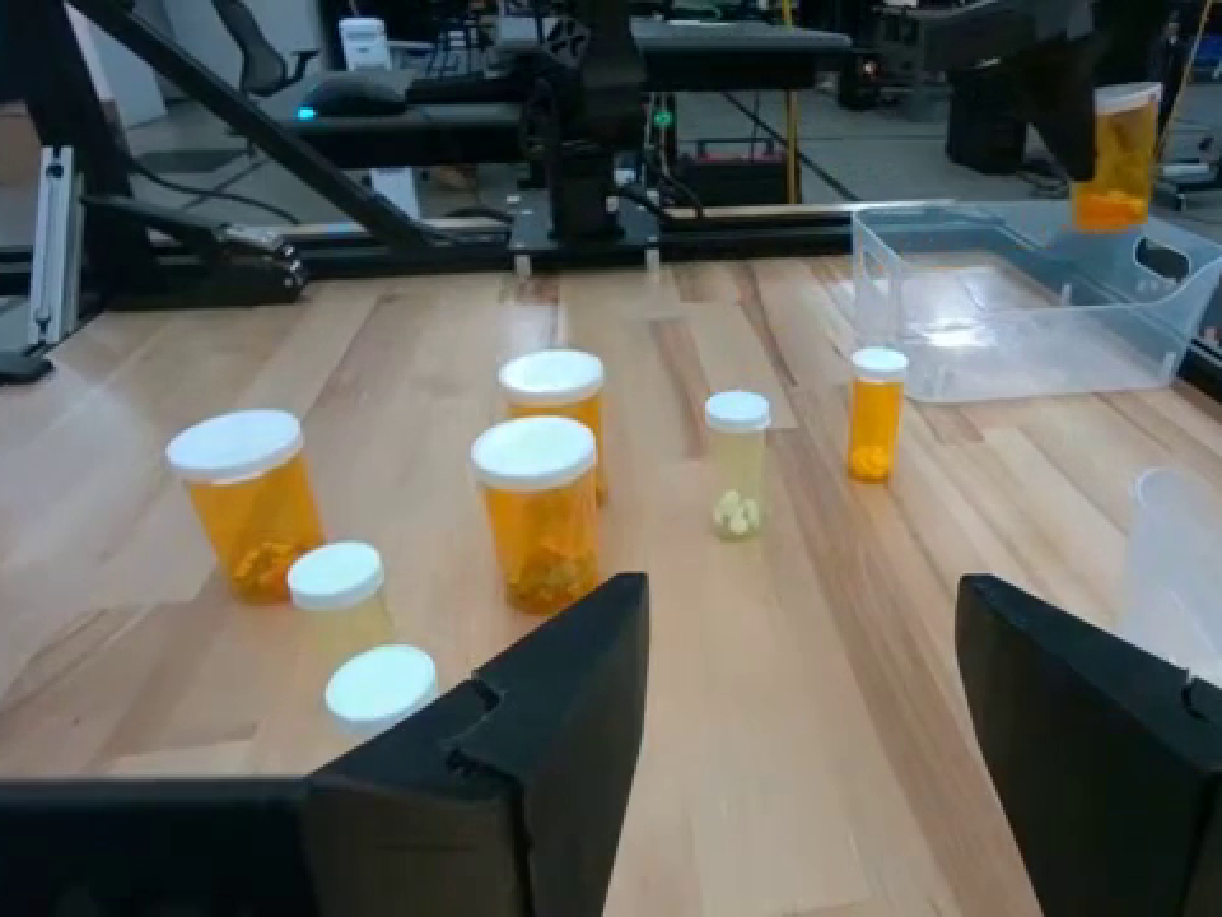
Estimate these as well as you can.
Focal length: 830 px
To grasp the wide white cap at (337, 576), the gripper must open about 2.8 cm.
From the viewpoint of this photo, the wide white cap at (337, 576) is 25.0 cm away.
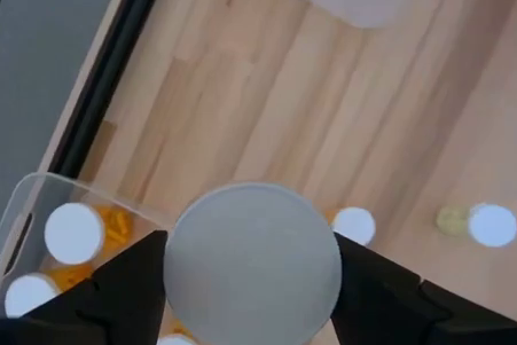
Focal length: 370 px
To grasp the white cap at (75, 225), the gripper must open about 4.3 cm.
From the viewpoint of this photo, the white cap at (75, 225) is 25.9 cm away.
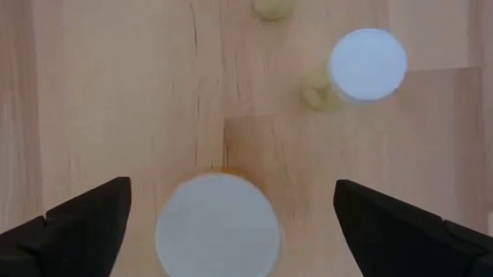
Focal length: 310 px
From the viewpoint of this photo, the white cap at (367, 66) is 11.2 cm away.
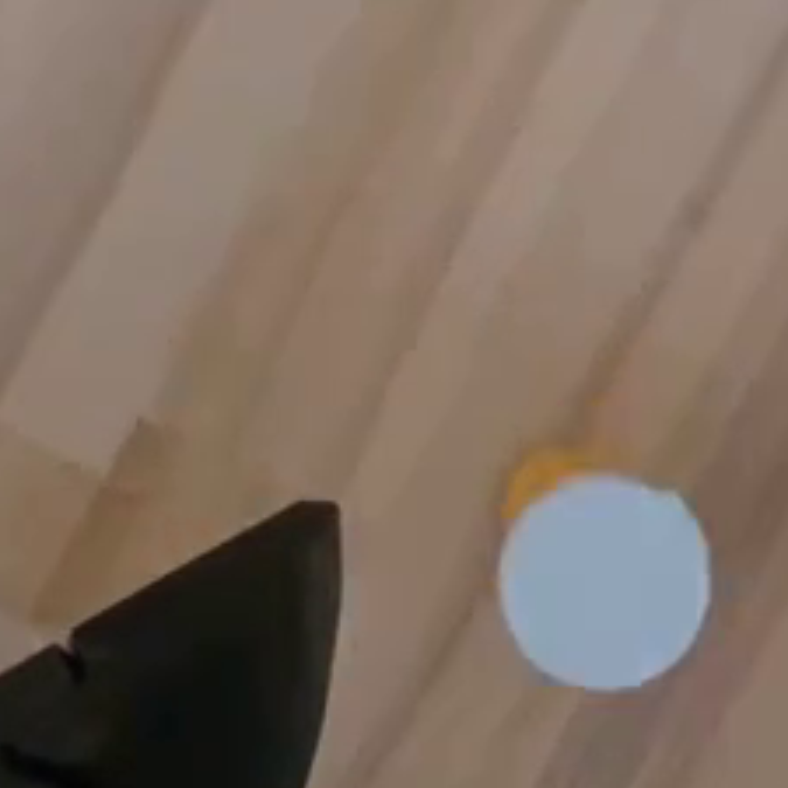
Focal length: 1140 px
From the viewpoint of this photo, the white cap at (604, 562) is 13.7 cm away.
